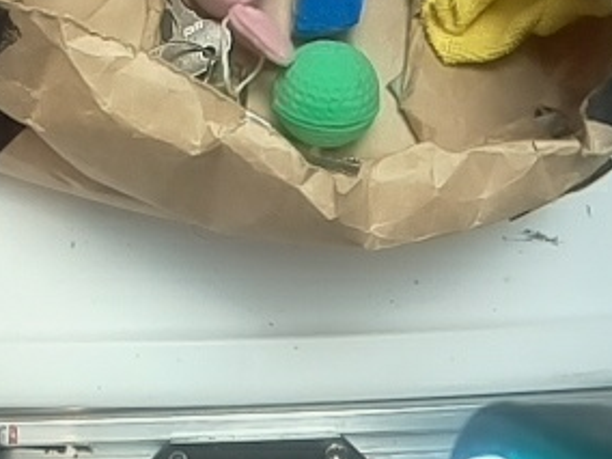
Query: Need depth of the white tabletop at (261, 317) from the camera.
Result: Roughly 11.5 inches.
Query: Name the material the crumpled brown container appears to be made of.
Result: Brown paper
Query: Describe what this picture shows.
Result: A crumpled brown paper bag on a white surface holds a green dimpled ball, a blue block, a pink item, some keys and a yellow cloth, with part of a gripper along the bottom edge.
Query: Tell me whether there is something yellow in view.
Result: Yes, there is a yellow cloth at the top right.
